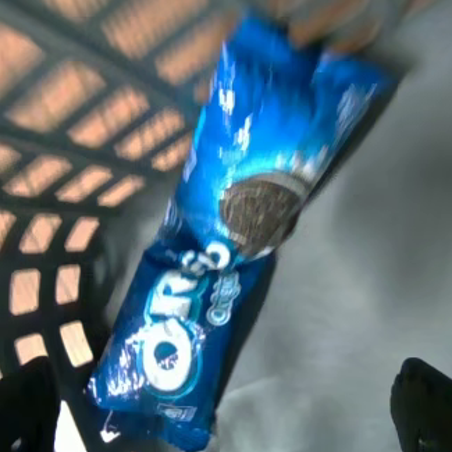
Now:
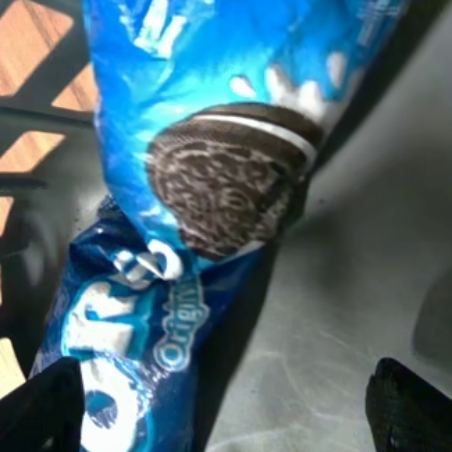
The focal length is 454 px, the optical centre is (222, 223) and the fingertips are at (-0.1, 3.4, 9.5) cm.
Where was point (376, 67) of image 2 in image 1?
[337, 151]
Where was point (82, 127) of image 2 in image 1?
[158, 180]
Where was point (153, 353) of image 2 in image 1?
[206, 315]
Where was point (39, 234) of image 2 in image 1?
[107, 249]
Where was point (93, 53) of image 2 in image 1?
[200, 142]
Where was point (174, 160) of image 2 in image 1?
[237, 199]
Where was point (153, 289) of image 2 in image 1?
[207, 276]
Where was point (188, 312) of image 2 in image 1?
[227, 290]
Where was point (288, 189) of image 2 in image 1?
[288, 218]
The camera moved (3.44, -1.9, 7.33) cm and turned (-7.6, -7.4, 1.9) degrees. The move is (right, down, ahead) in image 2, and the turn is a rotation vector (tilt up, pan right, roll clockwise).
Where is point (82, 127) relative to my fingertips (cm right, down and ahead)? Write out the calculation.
Match in image 1: (158, 180)
Lens distortion: small
Without the rotation = (158, 180) rotated by (7.6, 7.4, -1.9) degrees = (214, 120)
Disparity in x = 214 − 82 = 132 px
Pixels from centre = 214 − 222 = -8 px
Depth = (focal length × move right − pixels from centre × move ahead) ÷ disparity = (454 × 3.44 − (-8) × 7.33) ÷ 132 = (1561.76 − (-58.64)) ÷ 132 = 1620.4 ÷ 132 = 12.3 cm
Right of the camera = (x − centre x) × depth ÷ focal length = (82 − 222) × 12.3 ÷ 454 = -3.8 cm
Down from the camera = (y − centre y) × depth ÷ focal length = (127 − 223) × 12.3 ÷ 454 = -2.6 cm
From the fingertips = (right, down, depth) − fingertips = (-3.8, -2.6, 12.3) − (-0.1, 3.4, 9.5) = (-3.7, -6.0, 2.8) cm
Is that point where the fingertips would close? no
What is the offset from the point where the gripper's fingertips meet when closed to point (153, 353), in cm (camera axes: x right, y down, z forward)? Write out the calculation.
Match in image 1: (206, 315)
Lens distortion: small
Without the rotation = (206, 315) rotated by (7.6, 7.4, -1.9) degrees = (267, 253)
Disparity in x = 267 − 153 = 114 px
Pixels from centre = 267 − 222 = 45 px
Depth = (focal length × move right − pixels from centre × move ahead) ÷ disparity = (454 × 3.44 − 45 × 7.33) ÷ 114 = (1561.76 − 329.85) ÷ 114 = 1231.91 ÷ 114 = 10.8 cm
Right of the camera = (x − centre x) × depth ÷ focal length = (153 − 222) × 10.8 ÷ 454 = -1.6 cm
Down from the camera = (y − centre y) × depth ÷ focal length = (353 − 223) × 10.8 ÷ 454 = 3.1 cm
From the fingertips = (right, down, depth) − fingertips = (-1.6, 3.1, 10.8) − (-0.1, 3.4, 9.5) = (-1.5, -0.3, 1.3) cm
Is that point where the fingertips would close? maybe
